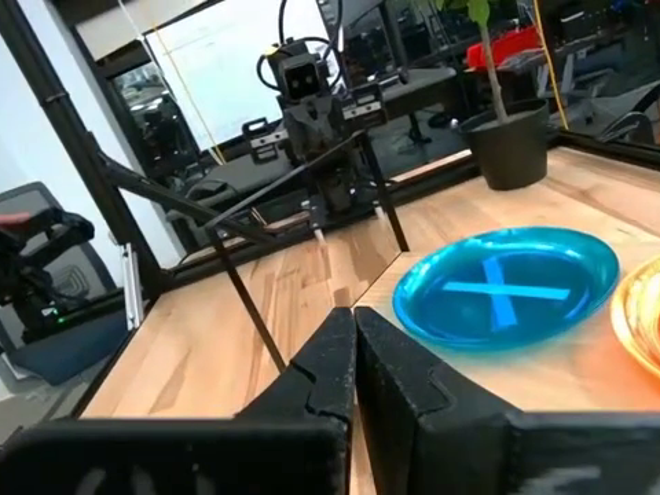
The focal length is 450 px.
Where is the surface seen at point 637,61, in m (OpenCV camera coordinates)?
(2.180, -1.325, 3.218)

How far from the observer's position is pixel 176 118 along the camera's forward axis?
3.52m

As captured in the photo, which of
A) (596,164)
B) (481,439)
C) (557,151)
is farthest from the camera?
(557,151)

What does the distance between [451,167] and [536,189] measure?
0.663ft

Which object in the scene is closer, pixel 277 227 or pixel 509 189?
pixel 509 189

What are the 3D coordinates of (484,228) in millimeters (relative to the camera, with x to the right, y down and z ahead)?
(196, -24, 574)

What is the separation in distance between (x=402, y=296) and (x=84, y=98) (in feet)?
12.49

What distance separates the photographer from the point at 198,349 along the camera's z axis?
546 mm

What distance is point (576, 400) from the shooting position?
245 mm

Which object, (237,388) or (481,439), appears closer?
(481,439)

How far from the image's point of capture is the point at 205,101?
3.46 metres

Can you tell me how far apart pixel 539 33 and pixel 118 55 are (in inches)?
117.43

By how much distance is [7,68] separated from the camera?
2861 millimetres

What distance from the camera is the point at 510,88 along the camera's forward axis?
2.60 metres

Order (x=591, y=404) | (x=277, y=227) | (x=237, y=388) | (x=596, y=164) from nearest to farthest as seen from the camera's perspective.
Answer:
1. (x=591, y=404)
2. (x=237, y=388)
3. (x=596, y=164)
4. (x=277, y=227)

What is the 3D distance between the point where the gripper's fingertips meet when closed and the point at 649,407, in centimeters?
20.3

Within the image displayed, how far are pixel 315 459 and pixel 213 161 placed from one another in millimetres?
3761

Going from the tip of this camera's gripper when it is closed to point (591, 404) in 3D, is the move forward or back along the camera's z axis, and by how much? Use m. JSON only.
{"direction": "forward", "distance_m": 0.130}

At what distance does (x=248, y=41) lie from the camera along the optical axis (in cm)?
328.9

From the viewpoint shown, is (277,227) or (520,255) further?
(277,227)

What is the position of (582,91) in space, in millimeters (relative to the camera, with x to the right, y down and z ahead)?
(1855, -1150, 3328)

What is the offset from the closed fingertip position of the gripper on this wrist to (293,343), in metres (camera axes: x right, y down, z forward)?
(-0.046, 0.085, 0.374)

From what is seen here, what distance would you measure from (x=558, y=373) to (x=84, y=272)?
2.17 m

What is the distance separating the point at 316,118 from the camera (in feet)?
1.77

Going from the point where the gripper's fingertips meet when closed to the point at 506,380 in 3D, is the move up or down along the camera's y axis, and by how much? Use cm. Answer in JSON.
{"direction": "down", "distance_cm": 6.2}

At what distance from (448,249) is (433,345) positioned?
0.12 meters

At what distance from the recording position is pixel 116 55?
3430 mm
